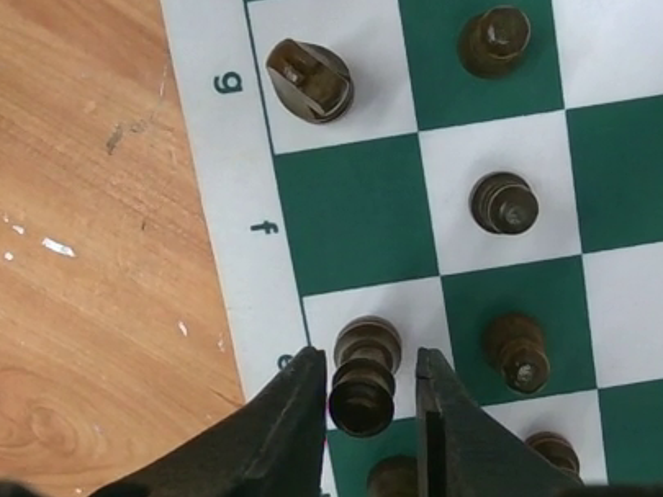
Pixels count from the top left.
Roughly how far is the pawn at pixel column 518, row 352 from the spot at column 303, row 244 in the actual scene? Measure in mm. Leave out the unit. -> 61
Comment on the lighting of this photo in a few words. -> Fairly even, with soft shadows
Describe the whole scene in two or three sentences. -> A green and white chessboard lies on a wooden surface, seen from above, with several dark chess pieces standing on it. Letters run along the board's white border. Two dark gripper fingers reach in from the bottom, on either side of one of the pieces.
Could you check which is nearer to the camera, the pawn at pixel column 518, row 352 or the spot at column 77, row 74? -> pawn at pixel column 518, row 352
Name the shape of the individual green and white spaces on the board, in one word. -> Square
